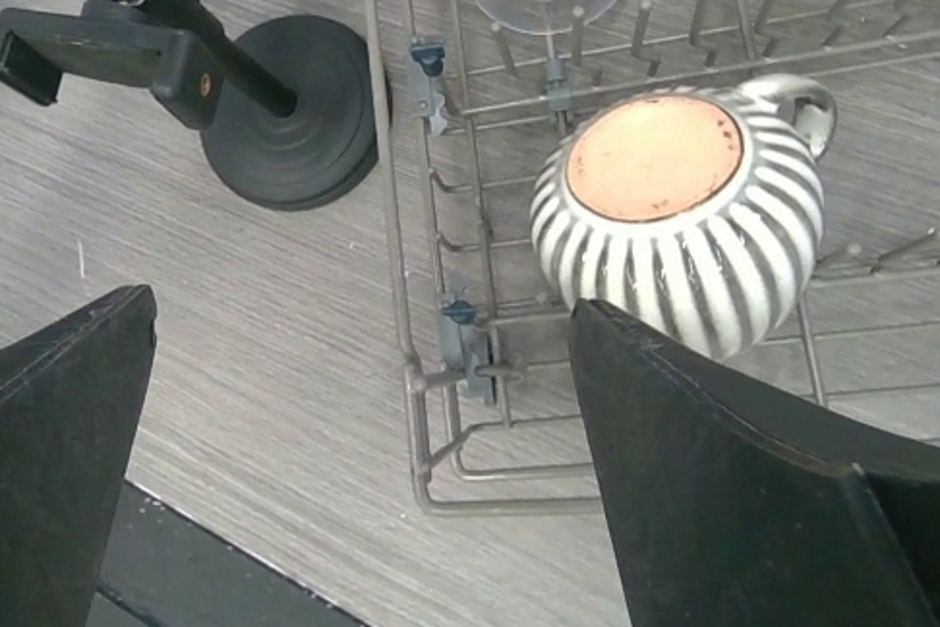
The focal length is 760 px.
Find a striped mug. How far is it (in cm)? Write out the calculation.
Pixel: (679, 227)
Endpoints: (535, 195), (822, 223)
Size in the image = sqrt((822 - 535)^2 + (223 - 195)^2) = 288 px
Real size ≈ 9.5 cm
Depth = focal length * real size / size in the image = 760 * 9.5 / 288 = 25.1 cm
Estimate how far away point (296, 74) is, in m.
0.415
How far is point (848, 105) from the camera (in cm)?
36.2
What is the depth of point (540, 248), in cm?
28.3
